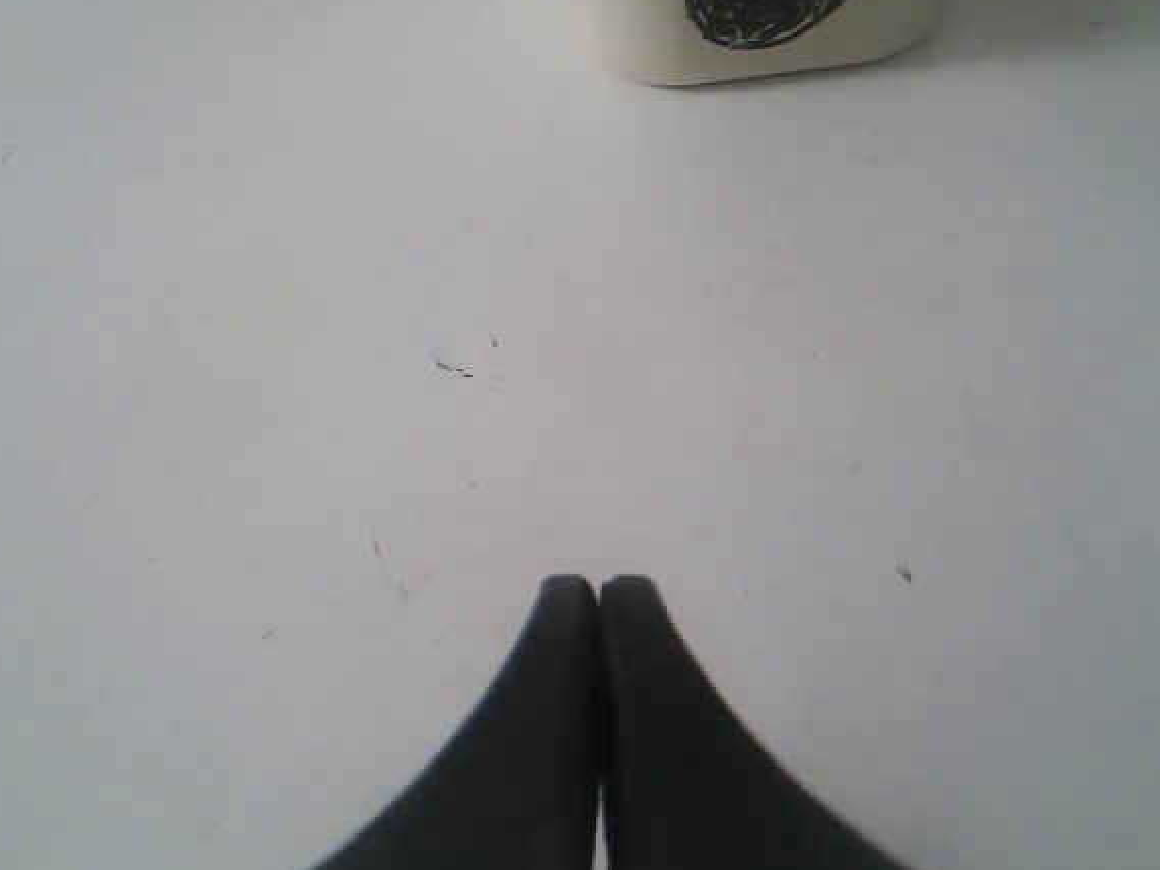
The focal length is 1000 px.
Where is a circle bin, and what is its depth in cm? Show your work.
Position in the image: (759, 3)
Edge pixels: (593, 13), (935, 13)
Apparent size = 935 − 593 = 342 px
True size ≈ 12.2 cm
Depth = focal length × true size ÷ apparent size = 1000 × 12.2 ÷ 342 = 35.7 cm
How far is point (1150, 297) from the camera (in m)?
0.314
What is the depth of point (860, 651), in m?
0.251
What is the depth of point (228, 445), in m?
0.308
